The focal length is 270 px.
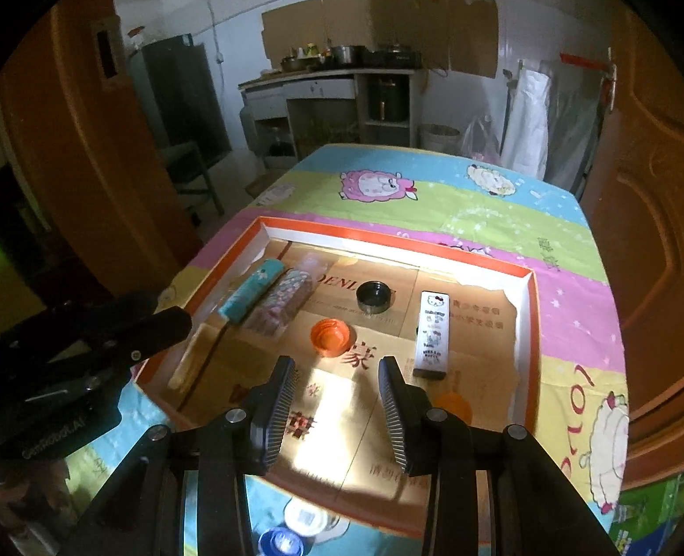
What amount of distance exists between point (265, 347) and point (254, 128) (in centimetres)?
209.5

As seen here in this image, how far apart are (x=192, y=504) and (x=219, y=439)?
0.164 m

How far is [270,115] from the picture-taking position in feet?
5.379

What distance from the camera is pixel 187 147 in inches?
48.39

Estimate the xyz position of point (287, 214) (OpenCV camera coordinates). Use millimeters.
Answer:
(-74, -86, 358)

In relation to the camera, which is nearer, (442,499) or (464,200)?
(442,499)

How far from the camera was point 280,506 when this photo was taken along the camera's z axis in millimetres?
134

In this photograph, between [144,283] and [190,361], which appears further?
[144,283]

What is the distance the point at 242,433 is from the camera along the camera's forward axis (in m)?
0.069

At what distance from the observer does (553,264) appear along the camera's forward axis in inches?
10.01

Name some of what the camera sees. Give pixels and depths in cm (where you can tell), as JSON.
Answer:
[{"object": "blue cap", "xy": [278, 544]}, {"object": "black lid", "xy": [375, 295], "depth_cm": 23.3}, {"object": "orange lid", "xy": [330, 337], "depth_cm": 20.9}, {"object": "patterned clear box", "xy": [280, 306]}, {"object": "teal box", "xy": [252, 295], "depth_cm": 24.6}, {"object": "white Hello Kitty box", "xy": [433, 335], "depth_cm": 19.6}]

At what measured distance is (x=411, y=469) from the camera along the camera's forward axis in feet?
0.200

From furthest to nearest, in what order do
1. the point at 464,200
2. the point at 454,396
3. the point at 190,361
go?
the point at 464,200 > the point at 190,361 > the point at 454,396

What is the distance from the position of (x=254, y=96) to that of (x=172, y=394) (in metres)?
1.988

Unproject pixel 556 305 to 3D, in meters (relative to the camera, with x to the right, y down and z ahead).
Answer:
(0.223, 0.025, 0.217)

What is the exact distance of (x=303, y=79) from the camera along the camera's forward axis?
53.64 inches

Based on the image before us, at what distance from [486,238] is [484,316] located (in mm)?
120

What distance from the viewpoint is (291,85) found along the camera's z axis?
1393 mm
